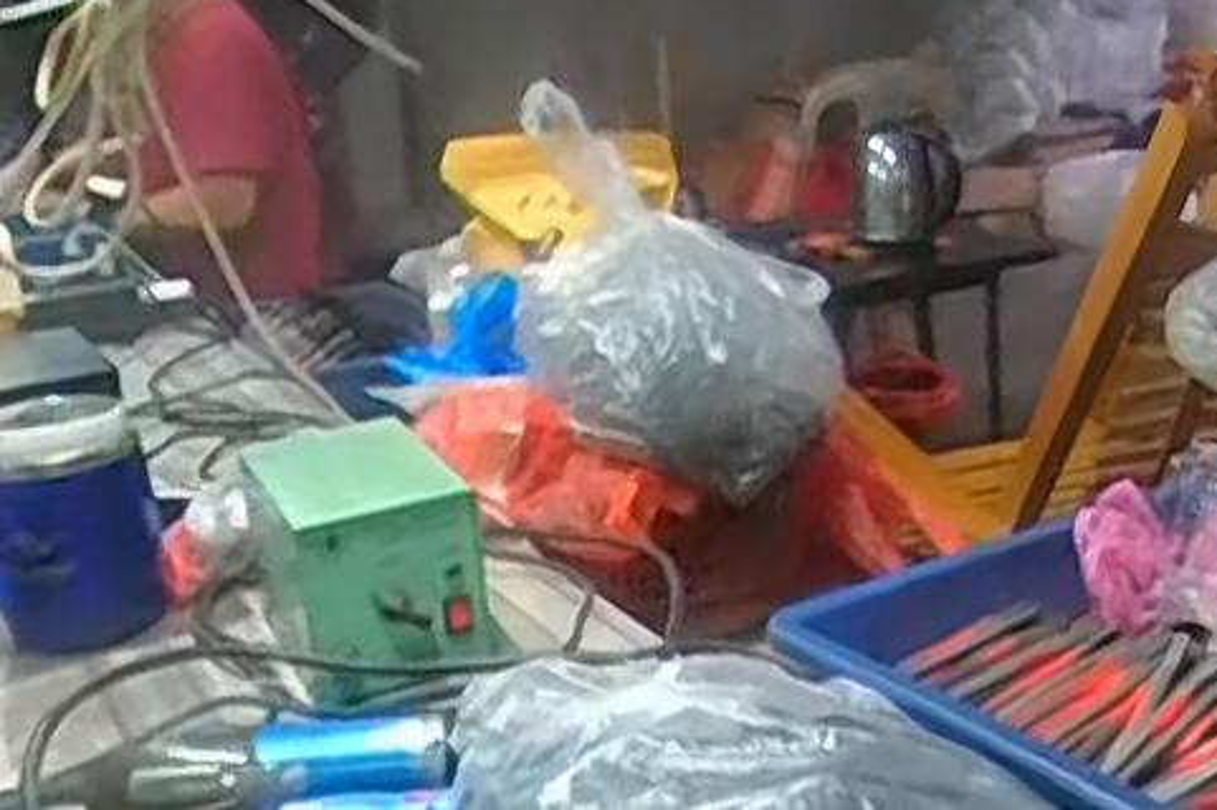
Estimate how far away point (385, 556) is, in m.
0.770
